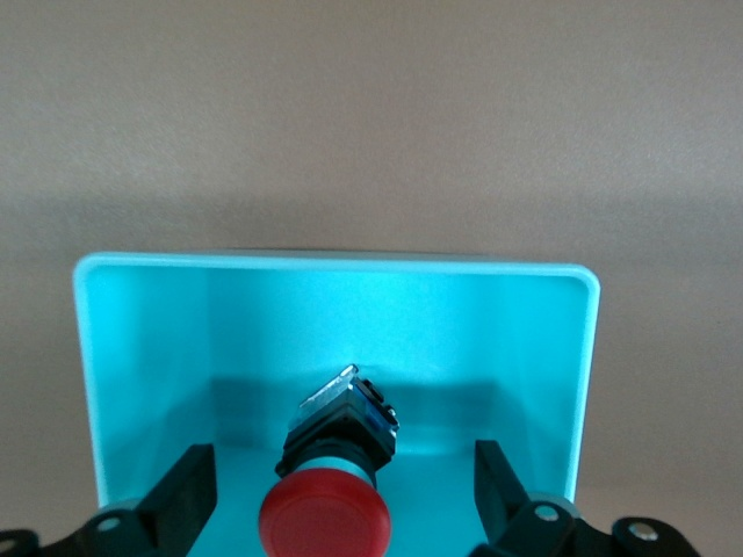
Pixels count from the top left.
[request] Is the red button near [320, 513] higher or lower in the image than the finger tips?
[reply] lower
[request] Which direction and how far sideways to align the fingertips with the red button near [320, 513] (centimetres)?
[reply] left by 0.4 cm
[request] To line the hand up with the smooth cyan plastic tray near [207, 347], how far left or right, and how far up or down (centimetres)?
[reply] left by 6.3 cm / up by 3.2 cm
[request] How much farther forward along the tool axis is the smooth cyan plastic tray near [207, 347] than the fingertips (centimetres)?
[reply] 3.3 cm
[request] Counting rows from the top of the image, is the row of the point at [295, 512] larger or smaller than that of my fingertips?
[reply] larger
